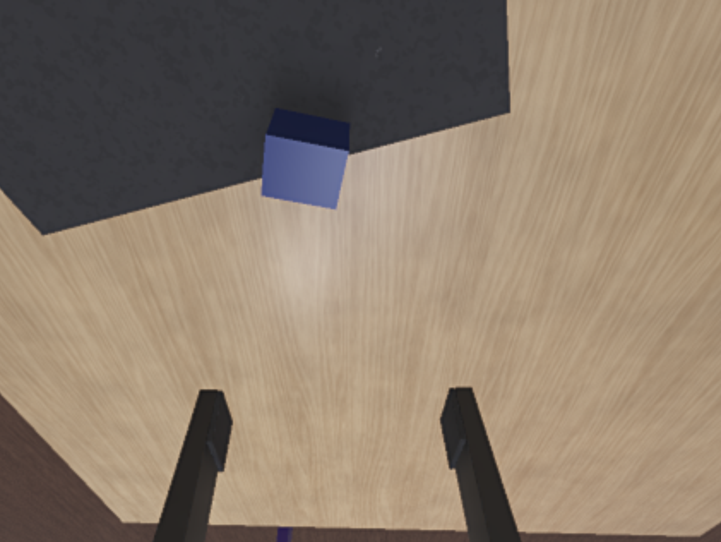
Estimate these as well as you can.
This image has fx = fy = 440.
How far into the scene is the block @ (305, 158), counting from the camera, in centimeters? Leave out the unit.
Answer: 25.9
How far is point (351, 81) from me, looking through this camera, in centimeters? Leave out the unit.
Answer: 27.1
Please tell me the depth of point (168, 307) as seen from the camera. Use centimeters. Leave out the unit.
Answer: 39.4
